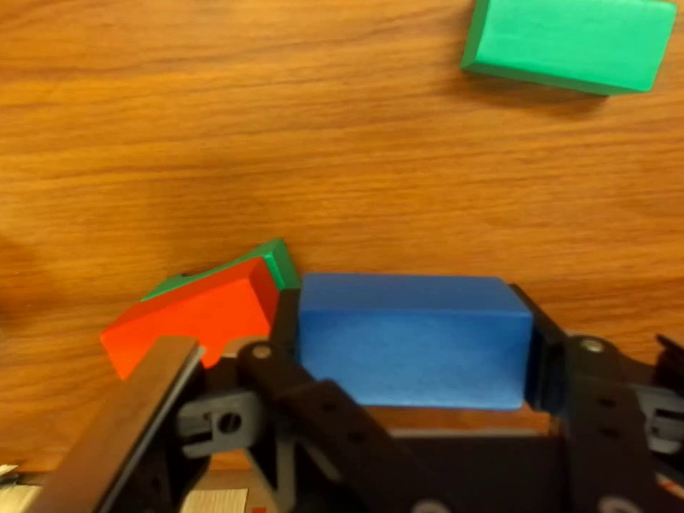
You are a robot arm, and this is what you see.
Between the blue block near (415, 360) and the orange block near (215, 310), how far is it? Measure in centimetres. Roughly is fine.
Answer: 7 centimetres
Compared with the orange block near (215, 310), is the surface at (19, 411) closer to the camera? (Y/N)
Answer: N
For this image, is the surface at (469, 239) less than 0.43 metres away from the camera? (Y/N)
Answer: Y
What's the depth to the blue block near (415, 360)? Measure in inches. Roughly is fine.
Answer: 6 inches
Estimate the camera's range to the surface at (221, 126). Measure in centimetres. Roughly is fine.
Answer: 22 centimetres
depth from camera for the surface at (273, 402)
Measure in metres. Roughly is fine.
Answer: 0.10 metres
